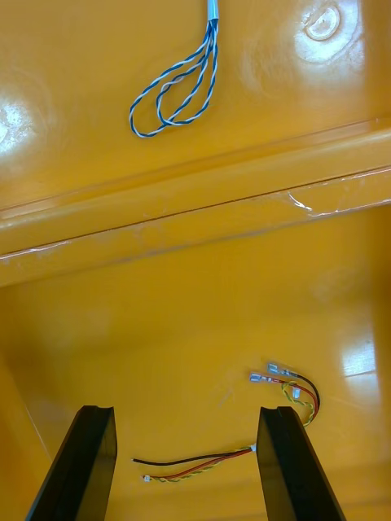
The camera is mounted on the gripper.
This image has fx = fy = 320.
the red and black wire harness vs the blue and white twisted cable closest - the blue and white twisted cable
